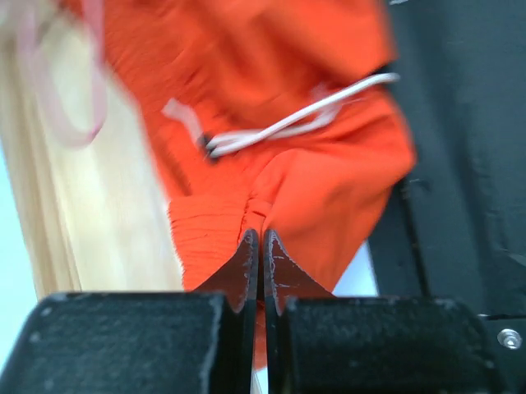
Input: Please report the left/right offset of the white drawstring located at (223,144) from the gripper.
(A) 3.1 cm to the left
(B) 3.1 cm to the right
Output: A
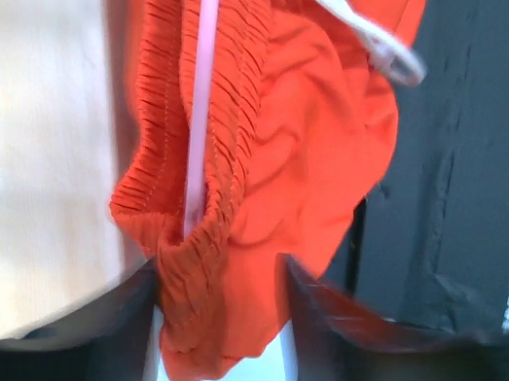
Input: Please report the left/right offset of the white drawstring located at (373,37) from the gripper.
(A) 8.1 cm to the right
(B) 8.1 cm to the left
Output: A
